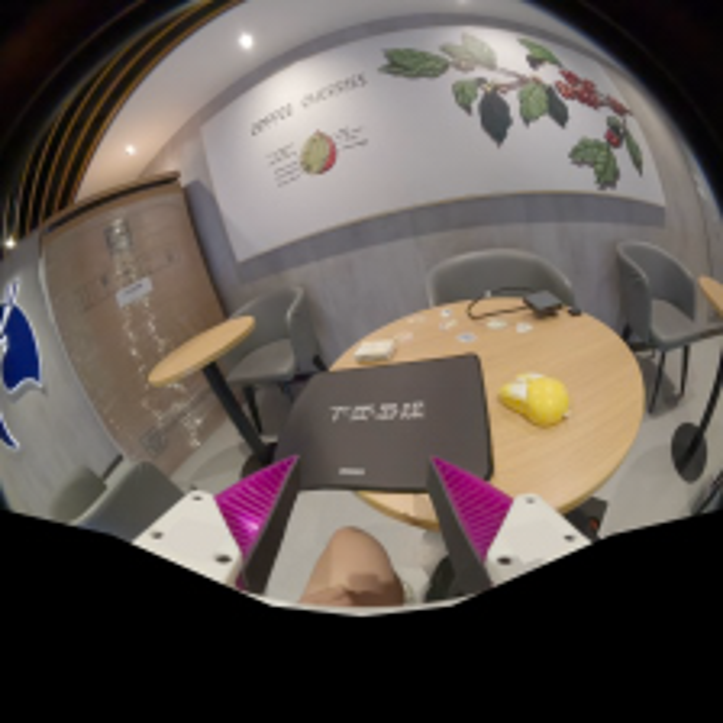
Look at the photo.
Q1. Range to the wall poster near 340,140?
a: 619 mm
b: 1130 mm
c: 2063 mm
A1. b

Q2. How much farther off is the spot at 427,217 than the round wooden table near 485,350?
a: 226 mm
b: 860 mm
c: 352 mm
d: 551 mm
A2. b

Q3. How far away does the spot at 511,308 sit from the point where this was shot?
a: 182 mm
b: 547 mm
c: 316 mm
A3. b

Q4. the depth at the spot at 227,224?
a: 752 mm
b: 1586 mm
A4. b

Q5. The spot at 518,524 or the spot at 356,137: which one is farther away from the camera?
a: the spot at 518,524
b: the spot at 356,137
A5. b

